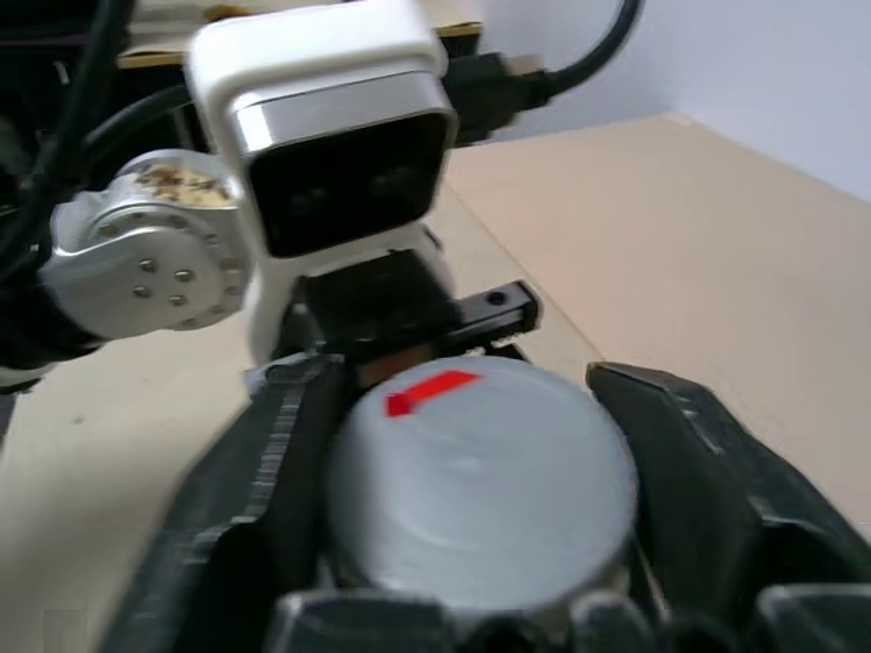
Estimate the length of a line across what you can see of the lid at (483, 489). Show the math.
Real size ≈ 4.5 cm
Endpoints: (333, 449), (633, 530)
Size in pixels = √((633 - 333)² + (530 - 449)²) = 311 px
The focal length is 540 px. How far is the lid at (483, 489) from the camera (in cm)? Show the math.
Distance = focal length × real size / size in pixels = 540 × 4.5 / 311 = 7.8 cm
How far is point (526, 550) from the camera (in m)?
0.069
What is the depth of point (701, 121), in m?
0.739
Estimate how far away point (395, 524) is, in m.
0.074
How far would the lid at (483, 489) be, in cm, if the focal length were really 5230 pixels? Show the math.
Distance = focal length × real size / size in pixels = 5230 × 4.5 / 311 = 75.7 cm
